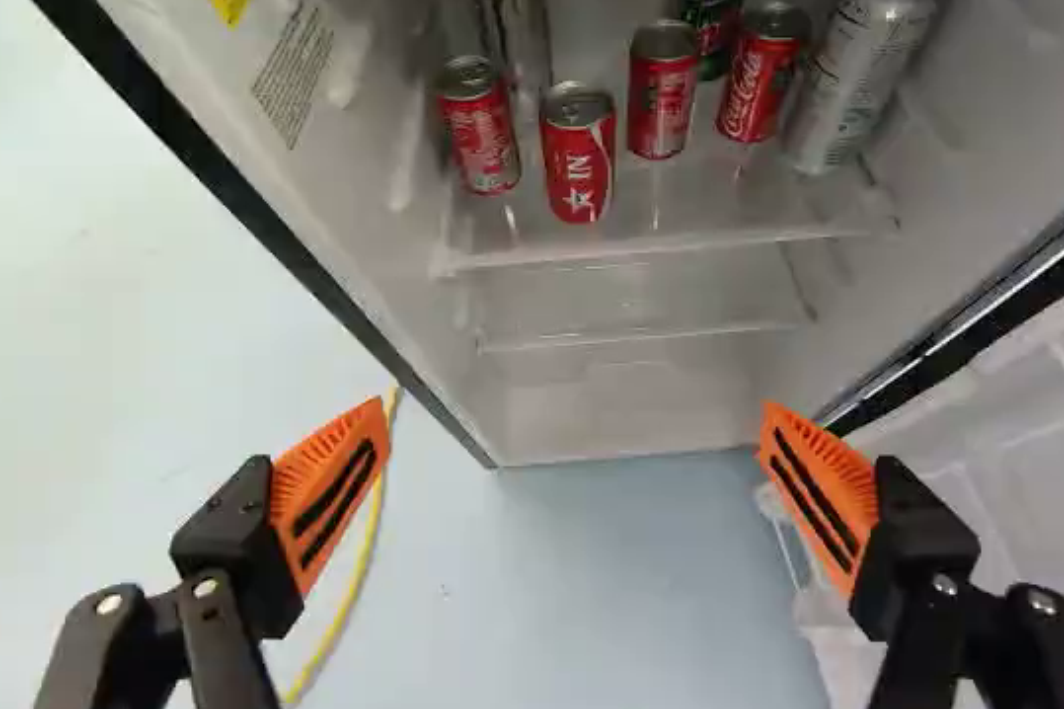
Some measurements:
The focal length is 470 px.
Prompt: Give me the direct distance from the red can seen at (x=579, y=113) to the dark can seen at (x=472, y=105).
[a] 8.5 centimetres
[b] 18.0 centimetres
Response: a

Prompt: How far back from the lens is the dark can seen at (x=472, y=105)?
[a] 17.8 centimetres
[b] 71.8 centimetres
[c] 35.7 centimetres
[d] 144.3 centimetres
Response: c

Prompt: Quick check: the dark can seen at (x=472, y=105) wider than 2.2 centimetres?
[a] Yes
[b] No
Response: a

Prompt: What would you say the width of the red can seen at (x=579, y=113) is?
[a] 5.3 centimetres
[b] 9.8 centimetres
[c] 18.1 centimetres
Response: a

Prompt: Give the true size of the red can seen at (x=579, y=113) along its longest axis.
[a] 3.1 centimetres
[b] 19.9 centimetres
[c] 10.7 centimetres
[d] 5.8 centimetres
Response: c

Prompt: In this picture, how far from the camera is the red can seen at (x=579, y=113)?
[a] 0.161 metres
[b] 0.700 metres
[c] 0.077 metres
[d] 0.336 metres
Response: d

